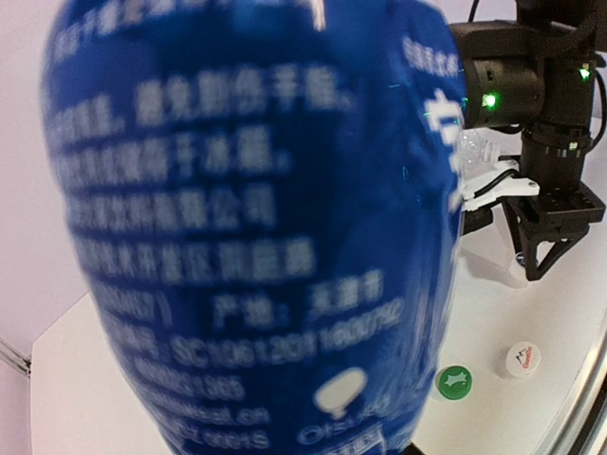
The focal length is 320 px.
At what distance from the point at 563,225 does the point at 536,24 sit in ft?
0.48

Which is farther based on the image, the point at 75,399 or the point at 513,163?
the point at 75,399

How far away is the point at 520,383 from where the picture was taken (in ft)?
0.70

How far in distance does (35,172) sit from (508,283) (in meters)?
0.75

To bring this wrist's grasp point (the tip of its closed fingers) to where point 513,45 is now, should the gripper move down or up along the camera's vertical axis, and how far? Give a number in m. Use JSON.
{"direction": "up", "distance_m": 0.160}

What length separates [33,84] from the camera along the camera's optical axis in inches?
15.84

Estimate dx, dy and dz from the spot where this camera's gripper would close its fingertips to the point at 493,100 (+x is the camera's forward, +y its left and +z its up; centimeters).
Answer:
(6.9, -11.6, 12.7)

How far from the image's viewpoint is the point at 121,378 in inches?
14.86

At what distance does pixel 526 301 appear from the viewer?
10.43 inches

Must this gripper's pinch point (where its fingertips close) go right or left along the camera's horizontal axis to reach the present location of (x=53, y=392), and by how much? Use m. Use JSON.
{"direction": "left", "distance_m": 0.432}

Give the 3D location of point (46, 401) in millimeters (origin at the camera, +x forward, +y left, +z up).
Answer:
(380, 444, -314)

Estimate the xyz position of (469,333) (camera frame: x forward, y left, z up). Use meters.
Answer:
(0.270, -0.163, -0.108)

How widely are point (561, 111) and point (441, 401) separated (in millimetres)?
250

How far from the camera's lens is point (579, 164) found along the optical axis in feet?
0.59

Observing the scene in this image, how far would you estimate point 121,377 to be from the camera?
379mm

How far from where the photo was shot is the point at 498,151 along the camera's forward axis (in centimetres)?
40.8

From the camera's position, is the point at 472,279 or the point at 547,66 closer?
the point at 547,66

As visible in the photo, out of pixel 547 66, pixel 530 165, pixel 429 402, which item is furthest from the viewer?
pixel 429 402

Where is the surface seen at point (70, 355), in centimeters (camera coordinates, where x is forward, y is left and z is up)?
(45.1, 42.1, -24.5)

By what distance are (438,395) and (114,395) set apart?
41.3 centimetres

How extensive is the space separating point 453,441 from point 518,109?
0.839ft

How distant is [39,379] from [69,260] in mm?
255

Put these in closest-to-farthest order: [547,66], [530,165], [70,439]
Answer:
[547,66] → [530,165] → [70,439]

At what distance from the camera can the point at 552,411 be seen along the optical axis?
0.18m

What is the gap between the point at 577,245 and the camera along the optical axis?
277 mm

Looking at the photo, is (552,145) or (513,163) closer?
(552,145)

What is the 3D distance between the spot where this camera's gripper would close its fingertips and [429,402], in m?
0.21
